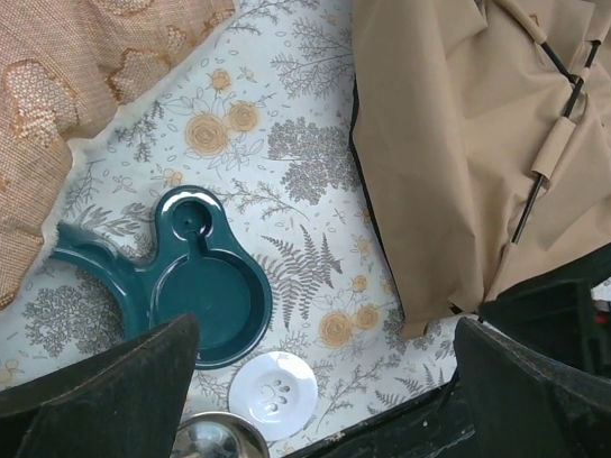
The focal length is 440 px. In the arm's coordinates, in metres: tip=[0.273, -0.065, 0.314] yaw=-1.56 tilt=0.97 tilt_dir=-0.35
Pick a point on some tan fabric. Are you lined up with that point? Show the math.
Tan fabric: pixel (463, 95)
Spot straight below the gripper: (188, 294)
Offset right in the picture ≈ 0.261 m
Offset up in the picture ≈ 0.204 m
Picture right, in the arm's axes = (cos(yaw), sin(yaw)) = (cos(-1.56), sin(-1.56)) = (0.011, -1.000)
Picture up, in the arm's axes = (-sin(yaw), cos(yaw)) = (1.000, 0.011)
Move = offset right × picture right + offset up × picture up = 0.261 × (0.011, -1.000) + 0.204 × (1.000, 0.011) = (0.207, -0.259) m
Target = tip + move = (0.273, -0.065) + (0.207, -0.259) = (0.480, -0.324) m
Length of the move = √(0.207² + (-0.259)²) = 0.332 m
Lined up (within 0.02 m)? 0.332 ≥ 0.02, so no
